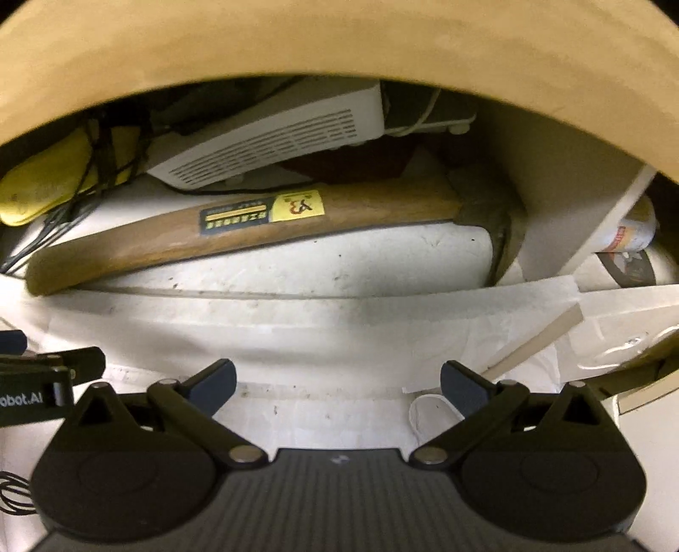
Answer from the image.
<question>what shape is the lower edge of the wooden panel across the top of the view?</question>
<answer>It's a broad curved arch, highest in the middle and dropping toward both sides.</answer>
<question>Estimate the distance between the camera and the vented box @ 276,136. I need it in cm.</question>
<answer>14.9 cm.</answer>
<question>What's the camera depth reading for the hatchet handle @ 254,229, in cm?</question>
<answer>15.2 cm.</answer>
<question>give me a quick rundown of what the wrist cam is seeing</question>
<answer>The camera is looking into a cluttered white compartment under a curved wooden edge, with a wooden-handled tool lying across it. Behind the tool there's a white slotted box, some dark cables and something yellow on the left. The black gripper is open in the foreground, over a white lower surface.</answer>
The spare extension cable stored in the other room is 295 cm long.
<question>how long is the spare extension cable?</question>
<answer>The spare extension cable is 295 cm long.</answer>
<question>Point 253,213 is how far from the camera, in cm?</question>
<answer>15.2 cm.</answer>
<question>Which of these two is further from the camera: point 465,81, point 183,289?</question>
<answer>Point 183,289.</answer>
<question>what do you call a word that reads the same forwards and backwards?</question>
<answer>It's called a palindrome.</answer>
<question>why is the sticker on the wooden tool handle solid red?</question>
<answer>It isn't red, the sticker is a dark label with yellow on it.</answer>
